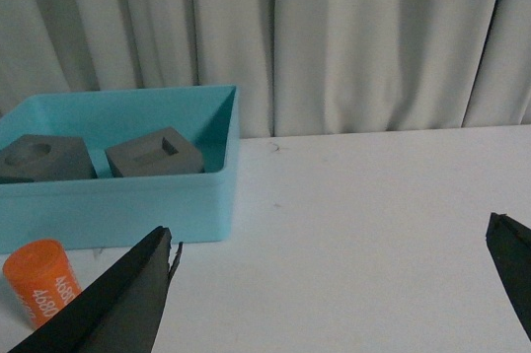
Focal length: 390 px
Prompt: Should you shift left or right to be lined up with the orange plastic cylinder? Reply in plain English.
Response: That's left.

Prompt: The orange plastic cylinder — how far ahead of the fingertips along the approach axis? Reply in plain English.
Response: Around 0.148 m to go.

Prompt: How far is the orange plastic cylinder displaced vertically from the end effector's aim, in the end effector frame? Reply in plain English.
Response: 0.186 m down in the tool frame.

